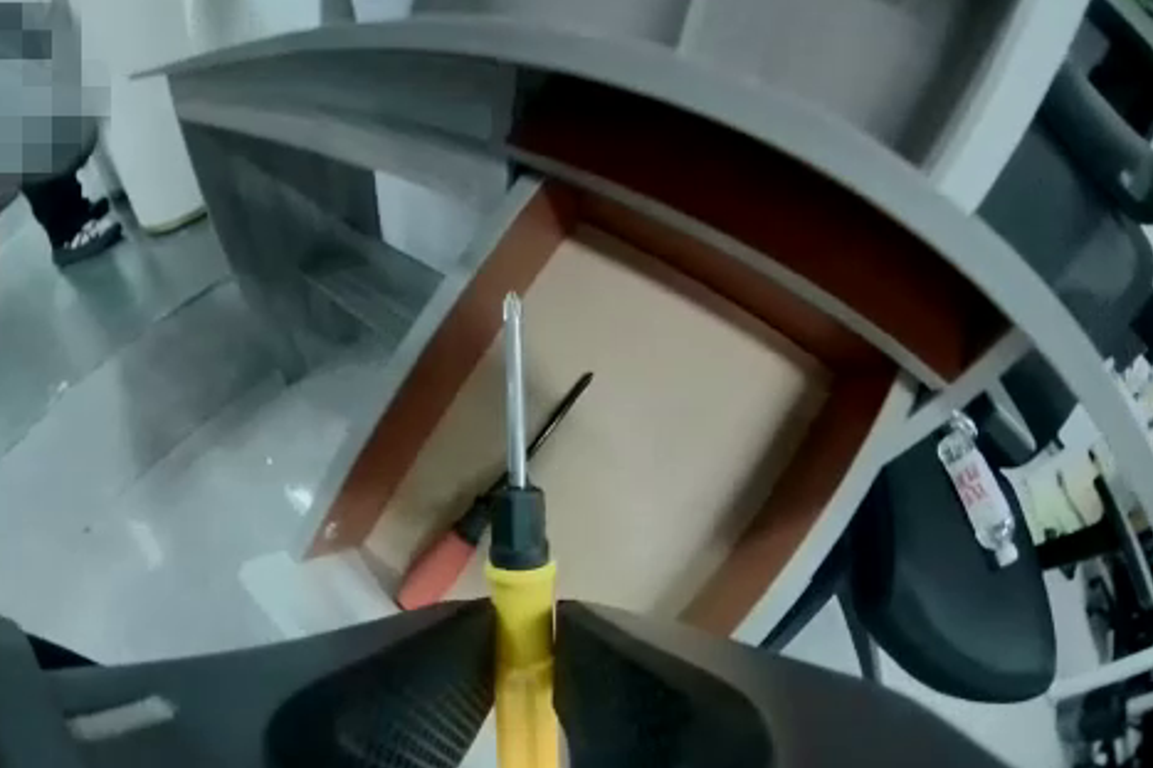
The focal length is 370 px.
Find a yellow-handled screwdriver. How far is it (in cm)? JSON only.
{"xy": [522, 677], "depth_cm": 10.1}
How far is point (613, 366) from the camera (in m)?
0.197
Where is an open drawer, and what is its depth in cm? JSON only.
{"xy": [697, 418], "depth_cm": 18.6}
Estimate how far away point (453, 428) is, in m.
0.212
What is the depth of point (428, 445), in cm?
21.5
